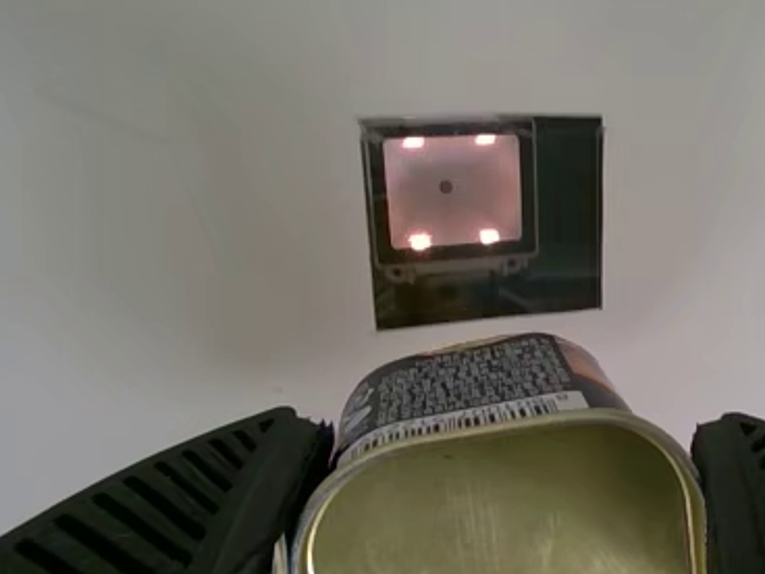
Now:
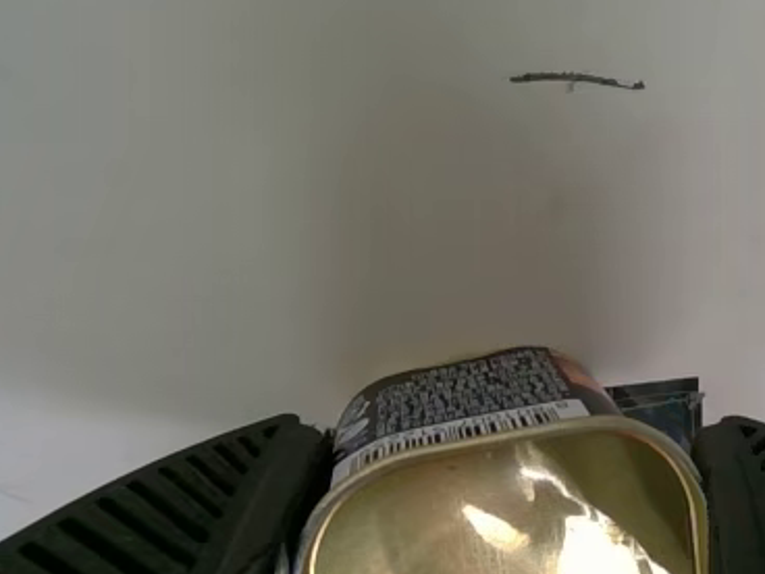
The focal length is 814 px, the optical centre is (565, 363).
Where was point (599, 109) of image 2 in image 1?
out of view
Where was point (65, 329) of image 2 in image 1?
[204, 19]
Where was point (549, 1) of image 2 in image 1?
out of view
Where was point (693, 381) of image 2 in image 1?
[597, 114]
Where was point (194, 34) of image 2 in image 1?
out of view
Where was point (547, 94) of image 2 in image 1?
out of view
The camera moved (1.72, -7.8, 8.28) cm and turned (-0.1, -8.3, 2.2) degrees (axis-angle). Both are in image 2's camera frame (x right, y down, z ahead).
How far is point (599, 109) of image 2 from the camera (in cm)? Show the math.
In image 1: out of view, so can't triangulate
Estimated depth ≈ 13.4 cm
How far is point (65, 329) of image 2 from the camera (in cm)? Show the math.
In image 1: (204, 19)
Lens distortion: small
With the camera's turn undone = (204, 19) rotated by (0.1, 8.3, -2.2) degrees = (325, 46)
Shift in y = 46 - 329 = -283 px
Pixels from centre = 46 - 363 = -317 px
Depth = (focal length * move down - pixels from centre * move ahead) / shift = (814 * (-7.8) - (-317) * 8.28) / (-283) = (-6349.2 - (-2624.76)) / (-283) = -3724.44 / (-283) = 13.2 cm
